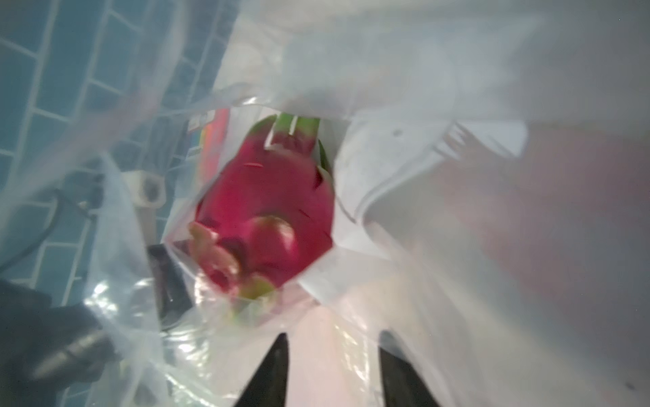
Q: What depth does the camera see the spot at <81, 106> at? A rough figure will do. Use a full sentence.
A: From where the picture was taken, the spot at <81, 106> is about 33 cm away.
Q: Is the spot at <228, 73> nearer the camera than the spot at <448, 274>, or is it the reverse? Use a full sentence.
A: When the spot at <228, 73> and the spot at <448, 274> are compared by distance to the camera, the closer is the spot at <448, 274>.
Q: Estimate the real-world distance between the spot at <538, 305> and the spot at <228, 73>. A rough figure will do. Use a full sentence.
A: The estimated distance from the spot at <228, 73> to the spot at <538, 305> is 42 cm.
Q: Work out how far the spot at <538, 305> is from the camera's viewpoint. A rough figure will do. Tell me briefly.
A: The spot at <538, 305> sits 11 cm from the camera.
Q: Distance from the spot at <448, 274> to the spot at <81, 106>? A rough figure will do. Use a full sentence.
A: In the real scene, the spot at <81, 106> and the spot at <448, 274> are separated by 50 cm, point to point.
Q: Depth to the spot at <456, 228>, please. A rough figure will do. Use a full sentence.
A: The spot at <456, 228> appears at a camera distance of 13 cm.
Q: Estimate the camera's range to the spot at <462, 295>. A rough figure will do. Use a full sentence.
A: The camera sees the spot at <462, 295> at a depth of 13 cm.
